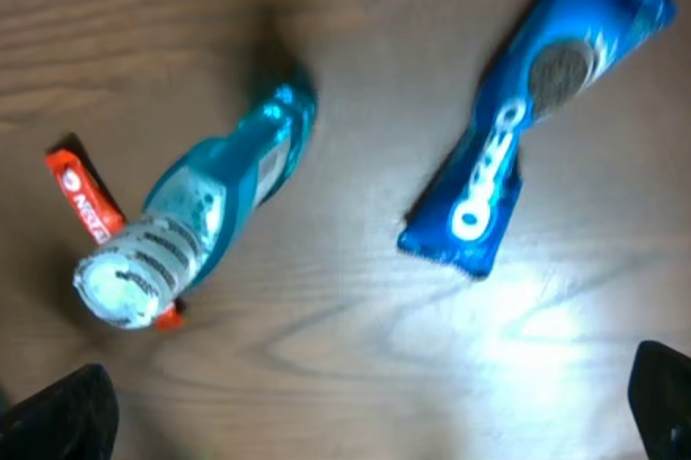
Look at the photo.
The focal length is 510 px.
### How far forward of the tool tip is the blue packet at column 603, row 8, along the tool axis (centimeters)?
18.5 cm.

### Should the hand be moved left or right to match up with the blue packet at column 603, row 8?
Right.

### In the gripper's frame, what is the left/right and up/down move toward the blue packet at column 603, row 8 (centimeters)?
11.3 cm to the right; 5.9 cm up.

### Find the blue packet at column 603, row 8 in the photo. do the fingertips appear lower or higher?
Lower.

